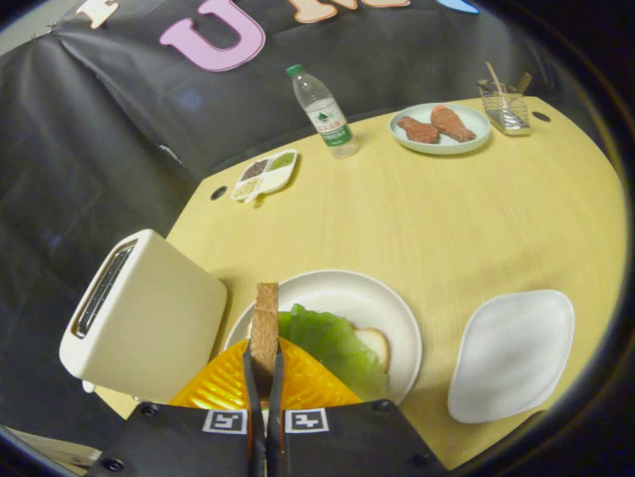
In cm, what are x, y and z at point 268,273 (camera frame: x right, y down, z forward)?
(-6.9, 5.7, 35.0)

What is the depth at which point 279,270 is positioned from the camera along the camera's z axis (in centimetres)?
34.8

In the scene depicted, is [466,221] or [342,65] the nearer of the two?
[466,221]

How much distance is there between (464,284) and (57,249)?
0.926m

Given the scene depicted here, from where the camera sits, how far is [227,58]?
486 mm

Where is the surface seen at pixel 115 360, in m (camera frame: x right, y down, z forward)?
(-0.179, 0.131, 0.148)

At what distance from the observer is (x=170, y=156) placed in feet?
2.467

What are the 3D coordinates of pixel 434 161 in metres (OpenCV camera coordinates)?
(0.204, -0.147, 0.375)

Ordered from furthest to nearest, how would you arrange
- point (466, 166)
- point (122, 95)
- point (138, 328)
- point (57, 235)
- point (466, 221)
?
1. point (122, 95)
2. point (57, 235)
3. point (466, 166)
4. point (466, 221)
5. point (138, 328)

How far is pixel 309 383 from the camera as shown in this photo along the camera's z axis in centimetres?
9.2

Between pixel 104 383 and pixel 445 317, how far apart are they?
343 millimetres

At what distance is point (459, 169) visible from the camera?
1.119 ft

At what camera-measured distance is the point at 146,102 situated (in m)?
0.566

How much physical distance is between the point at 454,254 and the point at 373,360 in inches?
6.69

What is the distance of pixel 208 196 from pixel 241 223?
0.805 ft

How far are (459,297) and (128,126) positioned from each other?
102.1 centimetres

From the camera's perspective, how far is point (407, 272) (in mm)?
275

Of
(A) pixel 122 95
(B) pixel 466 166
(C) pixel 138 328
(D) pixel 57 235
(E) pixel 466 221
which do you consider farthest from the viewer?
(A) pixel 122 95

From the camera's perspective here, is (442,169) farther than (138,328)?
Yes

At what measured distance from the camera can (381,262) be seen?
298 millimetres

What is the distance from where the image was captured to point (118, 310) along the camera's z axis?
16.8 cm

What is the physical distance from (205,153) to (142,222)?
356 mm
